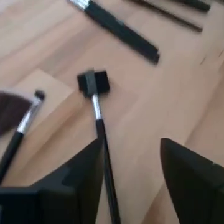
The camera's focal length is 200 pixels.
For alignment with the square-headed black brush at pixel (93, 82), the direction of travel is left.
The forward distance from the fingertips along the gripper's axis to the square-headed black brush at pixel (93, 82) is 6cm.
